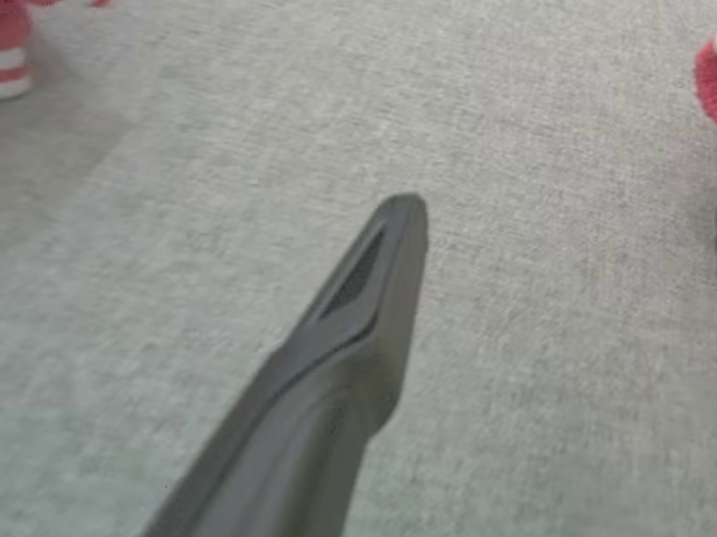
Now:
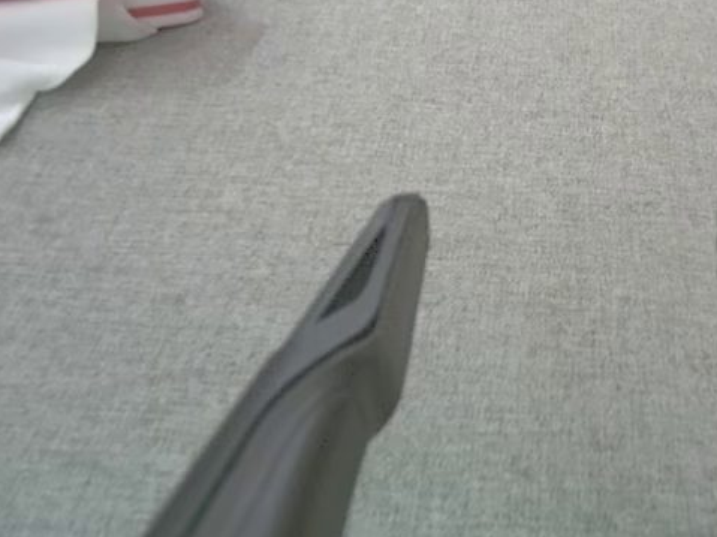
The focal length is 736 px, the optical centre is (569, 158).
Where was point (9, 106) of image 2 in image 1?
out of view
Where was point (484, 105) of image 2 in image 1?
[446, 353]
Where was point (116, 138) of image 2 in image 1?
out of view
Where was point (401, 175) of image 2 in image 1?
hidden
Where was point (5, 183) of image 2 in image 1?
out of view
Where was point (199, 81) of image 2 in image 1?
out of view
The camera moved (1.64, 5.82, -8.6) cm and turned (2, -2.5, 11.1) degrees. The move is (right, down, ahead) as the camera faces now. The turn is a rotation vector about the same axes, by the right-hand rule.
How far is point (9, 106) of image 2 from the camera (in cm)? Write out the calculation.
Same point in image 1: out of view, so can't triangulate
Depth by eye ≈ 19.3 cm
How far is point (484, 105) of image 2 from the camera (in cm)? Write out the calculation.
Same point in image 1: (446, 353)
Lens distortion: small
With the camera's turn undone = (446, 353) rotated by (-2, 2.5, -11.1) degrees = (520, 397)
Disparity in y = 397 - 105 = 292 px
Pixels from centre = 397 - 158 = 239 px
Depth = (focal length · move down - pixels from centre · move ahead) / disparity = (736 · 5.82 - 239 · (-8.6)) / 292 = (4283.52 - (-2055.4)) / 292 = 6338.92 / 292 = 21.7 cm
